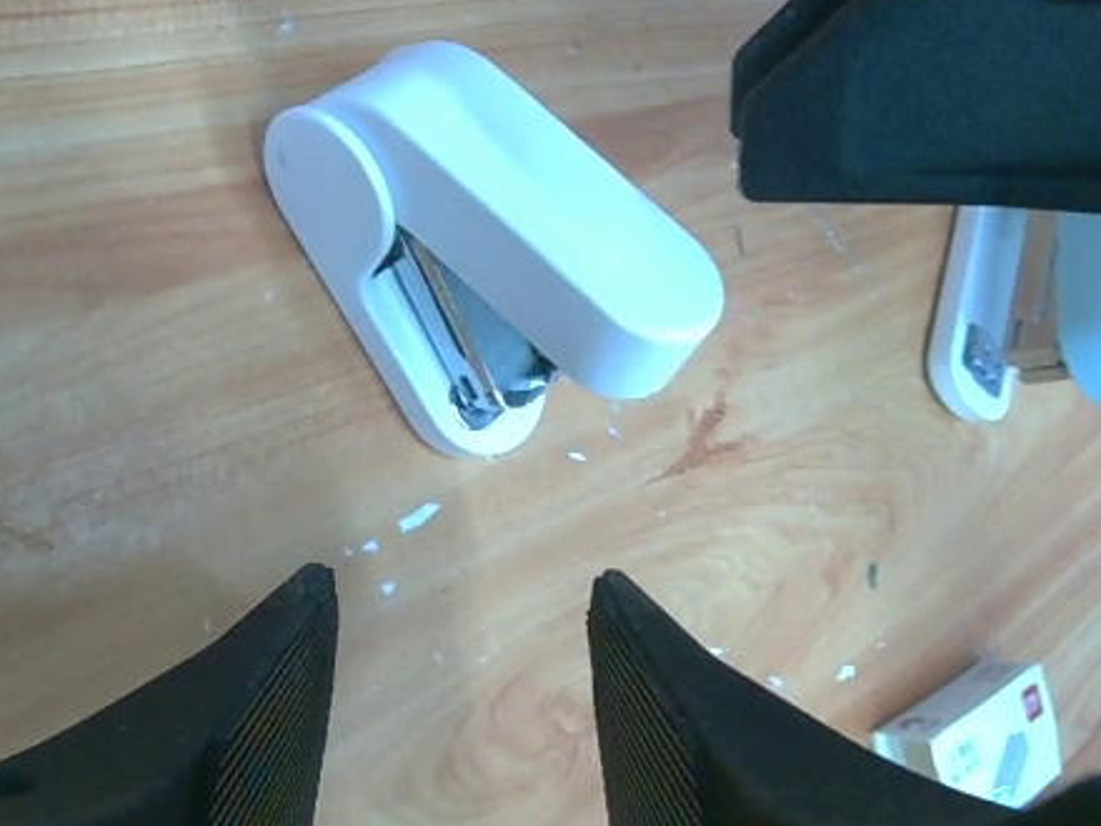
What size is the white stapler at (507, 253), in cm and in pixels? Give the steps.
True size: about 5.5 cm
Endpoints: (387, 57), (588, 386)
Apparent size = sqrt((588 - 387)^2 + (386 - 57)^2) = 386 px
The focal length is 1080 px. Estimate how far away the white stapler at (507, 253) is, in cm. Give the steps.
Depth = focal length * true size / apparent size = 1080 * 5.5 / 386 = 15.4 cm
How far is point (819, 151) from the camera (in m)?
0.124
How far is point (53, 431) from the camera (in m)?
0.149
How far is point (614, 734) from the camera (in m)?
0.122
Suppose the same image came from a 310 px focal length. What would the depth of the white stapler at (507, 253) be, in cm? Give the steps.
Depth = focal length * true size / apparent size = 310 * 5.5 / 386 = 4.4 cm
